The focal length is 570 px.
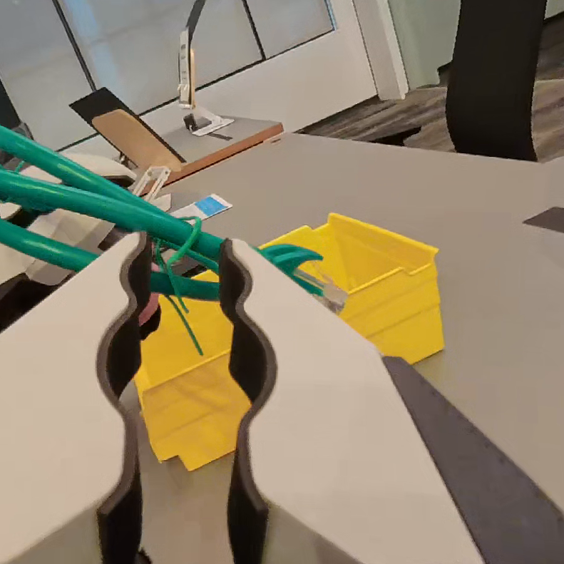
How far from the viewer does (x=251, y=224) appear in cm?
118.7

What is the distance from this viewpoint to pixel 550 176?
2.864 ft

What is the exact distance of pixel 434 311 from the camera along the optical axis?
0.55m

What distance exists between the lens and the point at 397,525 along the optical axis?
70mm

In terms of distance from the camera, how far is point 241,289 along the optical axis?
11.5cm

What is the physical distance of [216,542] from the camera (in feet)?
1.39

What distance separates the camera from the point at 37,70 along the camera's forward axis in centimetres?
468.8
